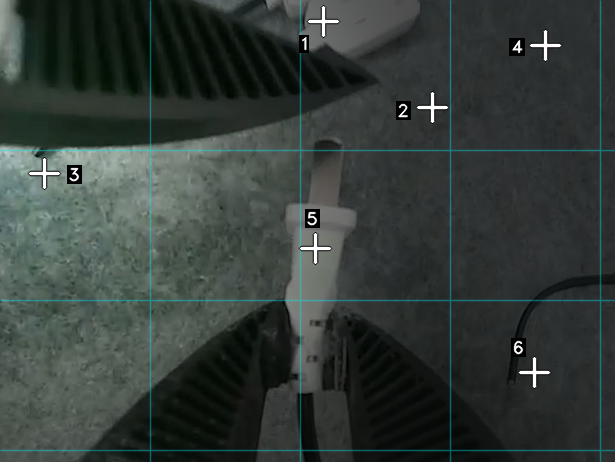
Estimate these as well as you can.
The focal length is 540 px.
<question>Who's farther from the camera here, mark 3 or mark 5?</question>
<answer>mark 3</answer>
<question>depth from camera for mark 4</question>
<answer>285 mm</answer>
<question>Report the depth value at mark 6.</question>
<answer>257 mm</answer>
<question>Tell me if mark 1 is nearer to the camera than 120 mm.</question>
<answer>no</answer>
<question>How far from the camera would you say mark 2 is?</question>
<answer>269 mm</answer>
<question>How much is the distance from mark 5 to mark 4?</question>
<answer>231 mm</answer>
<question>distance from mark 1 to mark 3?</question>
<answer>138 mm</answer>
